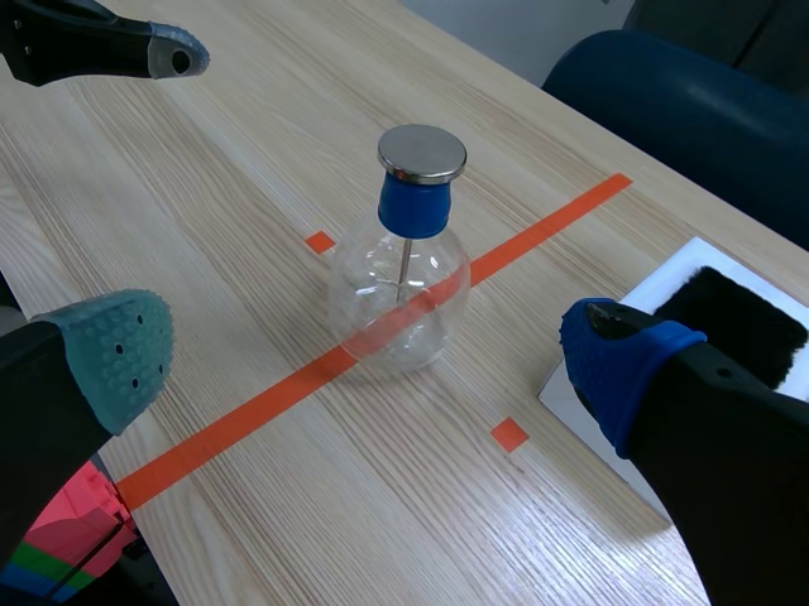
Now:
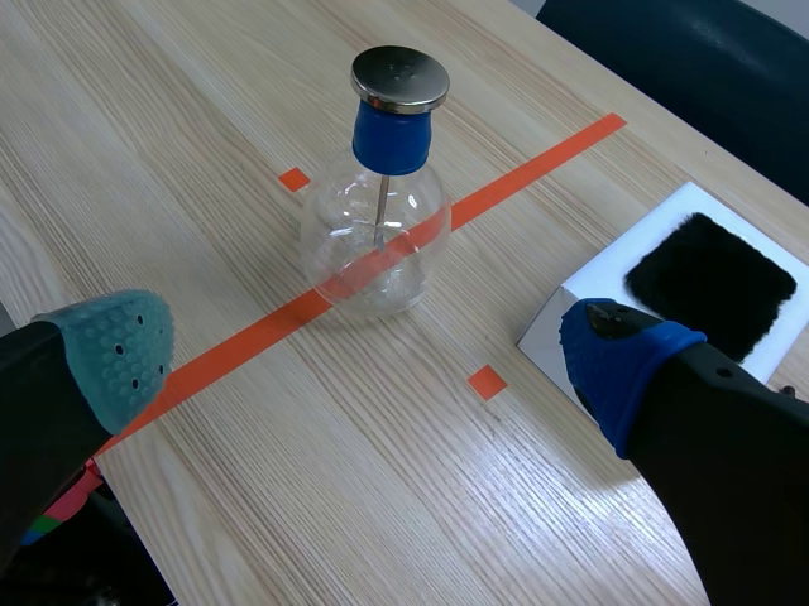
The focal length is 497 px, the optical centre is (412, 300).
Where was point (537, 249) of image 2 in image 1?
[553, 303]
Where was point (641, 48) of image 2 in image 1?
[642, 112]
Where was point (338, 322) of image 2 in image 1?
[363, 377]
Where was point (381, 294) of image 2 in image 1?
[403, 350]
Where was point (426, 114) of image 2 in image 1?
[446, 184]
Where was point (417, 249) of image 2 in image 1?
[438, 306]
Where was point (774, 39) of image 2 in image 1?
[767, 102]
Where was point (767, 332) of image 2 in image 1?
[784, 380]
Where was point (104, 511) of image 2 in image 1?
[137, 567]
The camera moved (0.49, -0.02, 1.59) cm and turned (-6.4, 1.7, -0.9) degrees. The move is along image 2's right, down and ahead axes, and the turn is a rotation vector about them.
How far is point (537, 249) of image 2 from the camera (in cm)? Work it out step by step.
Match in image 1: (553, 303)
Lens distortion: small
Without the rotation = (553, 303) rotated by (6.4, -1.7, 0.9) degrees = (538, 250)
Parallax in x = 538 - 537 = 1 px, too small to triangulate
Estimated depth ≈ 39.8 cm
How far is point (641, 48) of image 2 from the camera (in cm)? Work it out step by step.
Match in image 1: (642, 112)
Lens distortion: small
Without the rotation = (642, 112) rotated by (6.4, -1.7, 0.9) degrees = (639, 52)
Parallax in y = 52 - 48 = 4 px, too small to triangulate
Estimated depth ≈ 56.9 cm
